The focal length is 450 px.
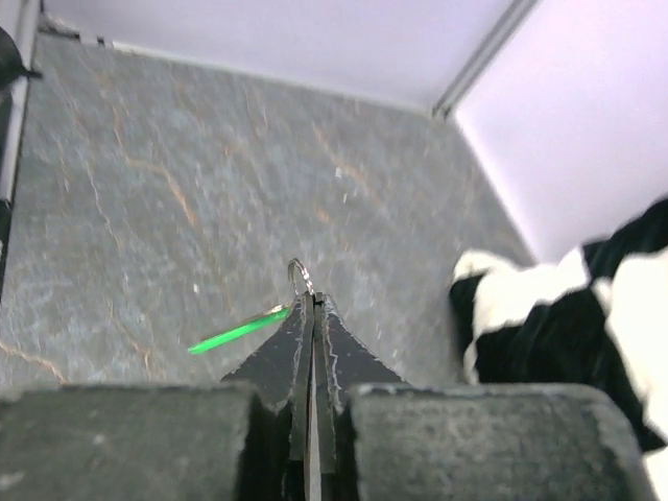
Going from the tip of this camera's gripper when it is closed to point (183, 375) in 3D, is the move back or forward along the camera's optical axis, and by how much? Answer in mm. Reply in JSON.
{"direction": "forward", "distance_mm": 239}

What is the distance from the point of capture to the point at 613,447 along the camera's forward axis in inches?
1.23

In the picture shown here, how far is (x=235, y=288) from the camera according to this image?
0.461 m

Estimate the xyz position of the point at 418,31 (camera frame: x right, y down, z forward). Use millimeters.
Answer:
(146, -382, 791)

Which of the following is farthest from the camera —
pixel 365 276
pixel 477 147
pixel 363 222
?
pixel 477 147

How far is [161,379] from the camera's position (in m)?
0.378

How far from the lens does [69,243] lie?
41.0cm

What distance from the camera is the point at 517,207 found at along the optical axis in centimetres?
79.0

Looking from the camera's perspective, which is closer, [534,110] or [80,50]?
[80,50]

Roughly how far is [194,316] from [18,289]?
14.8 centimetres

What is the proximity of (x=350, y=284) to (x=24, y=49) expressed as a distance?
0.477 metres

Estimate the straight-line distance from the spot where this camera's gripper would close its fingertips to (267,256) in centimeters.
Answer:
36.0

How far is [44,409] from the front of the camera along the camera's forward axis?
3.2 cm

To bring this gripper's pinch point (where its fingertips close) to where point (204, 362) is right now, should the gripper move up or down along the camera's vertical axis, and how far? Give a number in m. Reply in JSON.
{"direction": "down", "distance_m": 0.084}

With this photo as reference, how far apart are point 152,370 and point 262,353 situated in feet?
1.075

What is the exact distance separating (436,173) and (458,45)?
270mm

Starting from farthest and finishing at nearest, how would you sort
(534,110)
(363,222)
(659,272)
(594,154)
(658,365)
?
(534,110) → (594,154) → (363,222) → (659,272) → (658,365)

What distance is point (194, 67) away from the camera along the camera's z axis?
643 millimetres

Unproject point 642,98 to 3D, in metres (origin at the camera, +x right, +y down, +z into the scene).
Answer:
(0.424, -0.209, 0.631)

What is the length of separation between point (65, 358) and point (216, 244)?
0.182 meters

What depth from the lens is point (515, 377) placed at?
421mm

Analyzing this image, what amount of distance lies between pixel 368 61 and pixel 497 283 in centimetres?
50.2

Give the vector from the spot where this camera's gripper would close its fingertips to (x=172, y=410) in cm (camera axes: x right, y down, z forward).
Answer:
(-0.5, -0.6, -11.7)

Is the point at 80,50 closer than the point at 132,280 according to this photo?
No

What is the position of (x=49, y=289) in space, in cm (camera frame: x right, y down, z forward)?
(-24.6, 3.4, 37.9)

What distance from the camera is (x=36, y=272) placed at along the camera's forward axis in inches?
15.03

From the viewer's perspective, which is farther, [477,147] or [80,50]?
[477,147]
